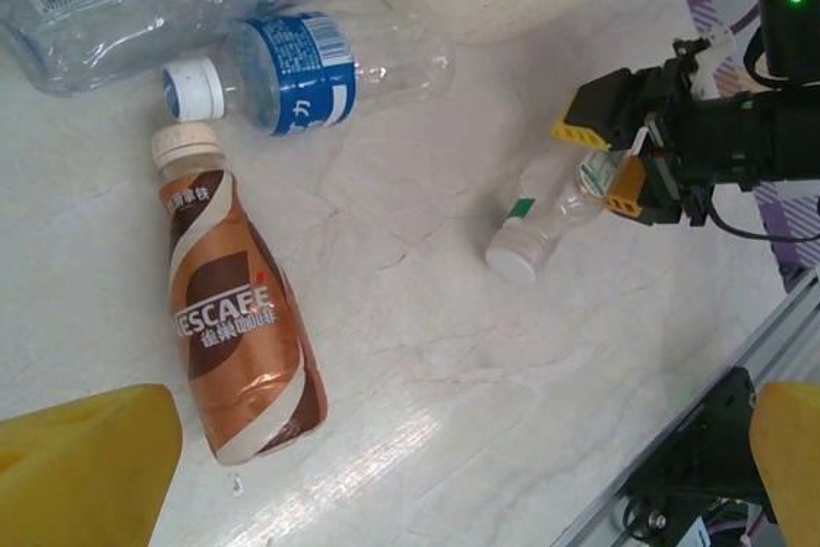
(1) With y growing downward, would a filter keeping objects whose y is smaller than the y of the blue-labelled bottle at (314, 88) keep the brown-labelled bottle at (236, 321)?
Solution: No
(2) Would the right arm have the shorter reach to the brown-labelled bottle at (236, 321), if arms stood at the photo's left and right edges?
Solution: No
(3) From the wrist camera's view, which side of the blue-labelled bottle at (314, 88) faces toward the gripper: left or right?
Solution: Right
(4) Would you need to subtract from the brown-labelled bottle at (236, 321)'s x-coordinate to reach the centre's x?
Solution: No
